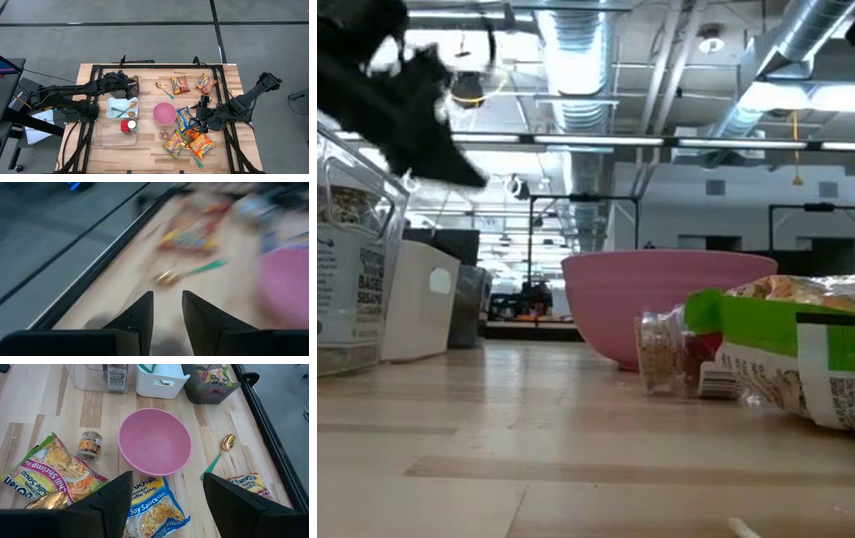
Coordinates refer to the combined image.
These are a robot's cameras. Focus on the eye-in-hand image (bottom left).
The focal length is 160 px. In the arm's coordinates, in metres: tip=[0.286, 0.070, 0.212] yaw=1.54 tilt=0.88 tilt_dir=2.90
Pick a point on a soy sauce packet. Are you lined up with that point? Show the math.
Soy sauce packet: at (153, 510)
Where the gripper would land if lowered vertically: (135, 512)
Offset right in the image ~ 0.032 m
Offset up in the image ~ 0.003 m
Image right, in the arm's axes = (cos(yaw), sin(yaw)) = (cos(1.54), sin(1.54)) = (0.031, 1.000)
Image up, in the arm's axes = (-sin(yaw), cos(yaw)) = (-1.000, 0.031)
Move = offset right * image right + offset up * image up = 0.032 * (0.031, 1.000) + 0.003 * (-1.000, 0.031) = (-0.002, 0.032) m
Goal = tip + move = (0.286, 0.070) + (-0.002, 0.032) = (0.284, 0.102) m
Distance to move = sqrt((-0.002)**2 + 0.032**2) = 0.032 m
Lined up (within 0.02 m)? 0.032 >= 0.02, so no
